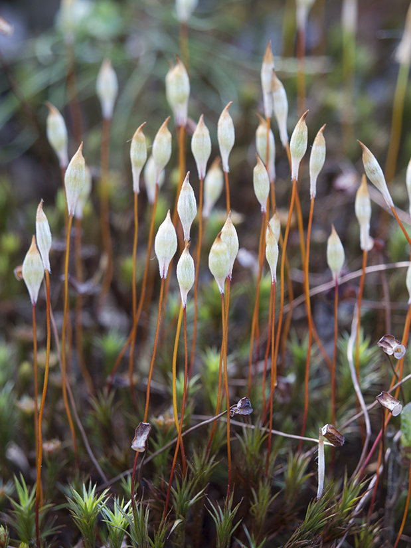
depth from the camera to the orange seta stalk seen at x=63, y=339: 66 mm
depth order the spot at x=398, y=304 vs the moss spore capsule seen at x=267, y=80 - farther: The spot at x=398, y=304
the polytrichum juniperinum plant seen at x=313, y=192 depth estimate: 63 mm
